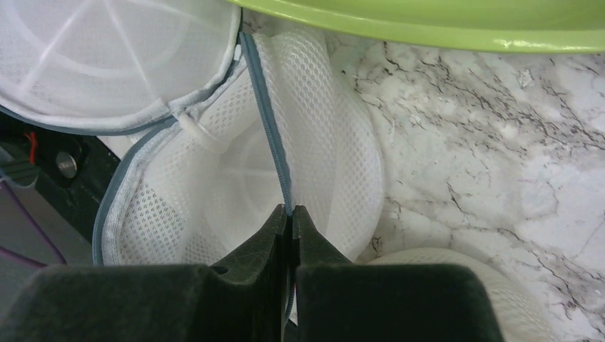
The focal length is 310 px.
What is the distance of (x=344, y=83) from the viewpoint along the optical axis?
0.22 meters

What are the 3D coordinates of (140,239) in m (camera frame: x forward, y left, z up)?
(0.185, 0.099, -0.040)

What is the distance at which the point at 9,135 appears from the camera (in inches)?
13.14

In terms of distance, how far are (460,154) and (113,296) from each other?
22.1cm

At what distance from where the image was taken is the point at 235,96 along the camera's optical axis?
0.18 metres

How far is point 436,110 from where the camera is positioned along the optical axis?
0.686ft

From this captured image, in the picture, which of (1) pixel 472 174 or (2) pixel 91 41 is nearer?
(2) pixel 91 41

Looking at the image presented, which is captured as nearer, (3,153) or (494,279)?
(494,279)

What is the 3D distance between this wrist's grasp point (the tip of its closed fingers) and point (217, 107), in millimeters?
81

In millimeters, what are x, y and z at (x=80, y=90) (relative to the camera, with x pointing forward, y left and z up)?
(176, 129, 47)

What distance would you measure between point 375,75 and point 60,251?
440 millimetres

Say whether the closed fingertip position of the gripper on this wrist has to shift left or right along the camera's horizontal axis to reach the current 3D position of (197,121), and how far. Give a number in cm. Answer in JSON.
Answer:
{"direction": "left", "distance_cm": 5.8}

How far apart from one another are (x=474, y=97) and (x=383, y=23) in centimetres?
10.1

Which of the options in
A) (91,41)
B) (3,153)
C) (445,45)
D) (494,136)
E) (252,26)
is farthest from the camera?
(3,153)

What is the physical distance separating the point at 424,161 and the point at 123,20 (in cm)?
21.0

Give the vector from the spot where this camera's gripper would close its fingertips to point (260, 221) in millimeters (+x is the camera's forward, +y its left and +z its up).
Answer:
(98, 28, -20)

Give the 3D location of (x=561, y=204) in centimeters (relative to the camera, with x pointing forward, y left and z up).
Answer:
(19.9, -16.8, -2.1)

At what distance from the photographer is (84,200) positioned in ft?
1.15

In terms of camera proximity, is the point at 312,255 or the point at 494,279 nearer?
the point at 312,255

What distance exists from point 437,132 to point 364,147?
0.05 m

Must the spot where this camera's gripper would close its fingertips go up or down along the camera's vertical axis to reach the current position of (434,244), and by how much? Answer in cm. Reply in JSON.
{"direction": "down", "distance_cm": 3.5}

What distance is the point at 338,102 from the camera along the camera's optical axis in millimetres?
218

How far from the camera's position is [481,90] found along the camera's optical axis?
19.8 cm

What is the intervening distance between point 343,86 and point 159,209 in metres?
0.15

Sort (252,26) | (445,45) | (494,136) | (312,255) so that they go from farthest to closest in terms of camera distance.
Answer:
(252,26) > (494,136) > (445,45) > (312,255)

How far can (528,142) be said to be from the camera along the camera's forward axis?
0.644 ft

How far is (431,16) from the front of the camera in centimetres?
19.0
